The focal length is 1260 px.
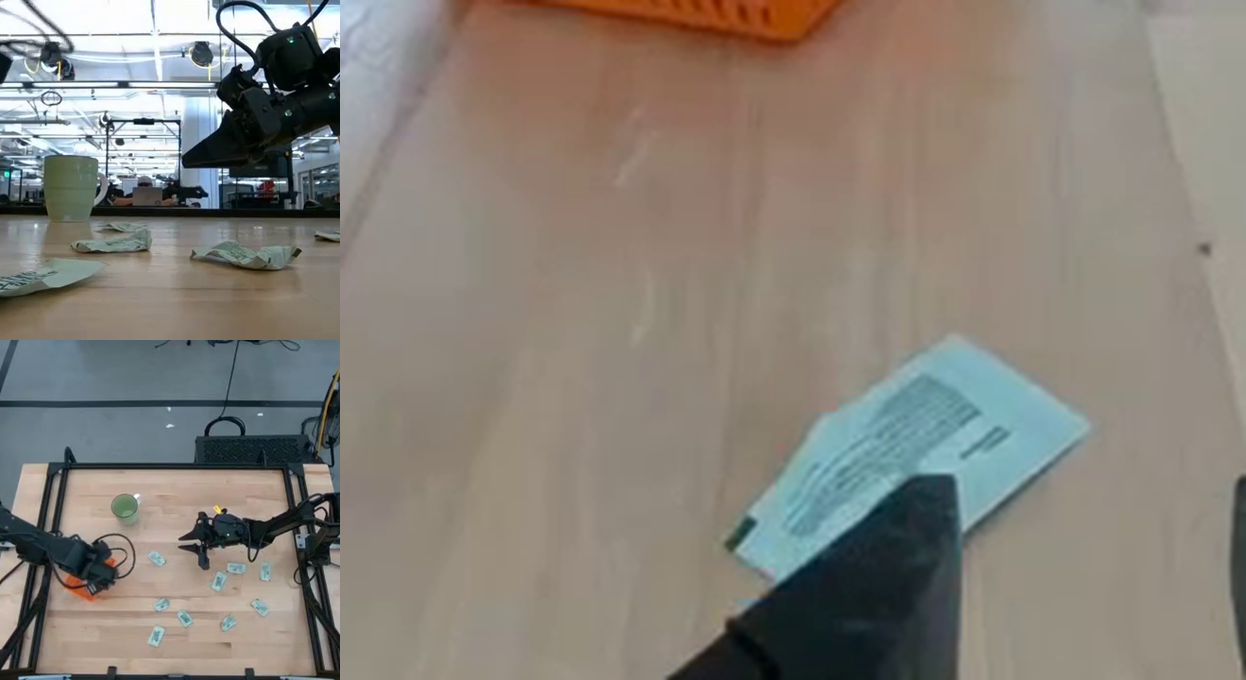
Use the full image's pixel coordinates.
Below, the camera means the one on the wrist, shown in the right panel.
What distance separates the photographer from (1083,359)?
0.233m

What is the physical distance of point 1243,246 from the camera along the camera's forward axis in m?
0.246

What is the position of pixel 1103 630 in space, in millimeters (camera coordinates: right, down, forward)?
(48, 45, 191)

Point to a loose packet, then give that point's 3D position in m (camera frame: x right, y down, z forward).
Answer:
(913, 448), at (0.022, 0.019, 0.221)

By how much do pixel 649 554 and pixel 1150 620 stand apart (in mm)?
84

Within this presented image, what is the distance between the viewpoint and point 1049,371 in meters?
0.232

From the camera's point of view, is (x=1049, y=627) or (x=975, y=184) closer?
(x=1049, y=627)

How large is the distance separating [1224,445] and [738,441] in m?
0.087

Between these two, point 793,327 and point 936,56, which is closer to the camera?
point 793,327

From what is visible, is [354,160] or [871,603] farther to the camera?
[354,160]

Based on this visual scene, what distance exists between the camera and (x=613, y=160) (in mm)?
306

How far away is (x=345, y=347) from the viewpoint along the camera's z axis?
27.3 cm

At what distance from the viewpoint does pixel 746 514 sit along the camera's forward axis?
0.221m

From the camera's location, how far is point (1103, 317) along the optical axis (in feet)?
0.785

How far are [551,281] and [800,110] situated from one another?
0.246ft

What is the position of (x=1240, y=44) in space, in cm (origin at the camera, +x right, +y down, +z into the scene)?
(11.1, -7.3, 29.8)

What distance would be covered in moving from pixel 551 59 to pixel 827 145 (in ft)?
0.298

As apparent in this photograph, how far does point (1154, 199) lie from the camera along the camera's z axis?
0.857 ft
